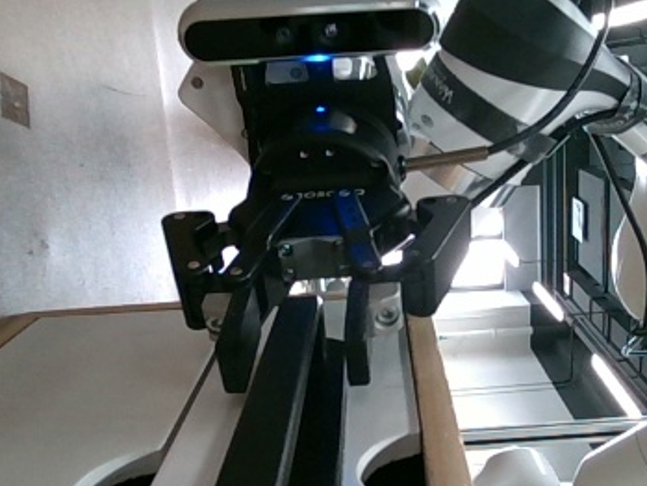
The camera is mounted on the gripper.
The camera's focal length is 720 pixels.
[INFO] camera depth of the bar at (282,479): 146 millimeters.
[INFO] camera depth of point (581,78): 422 millimeters.
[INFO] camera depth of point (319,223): 306 millimeters.
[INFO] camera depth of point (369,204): 319 millimeters.
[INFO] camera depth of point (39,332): 348 millimeters.
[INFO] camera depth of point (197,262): 292 millimeters.
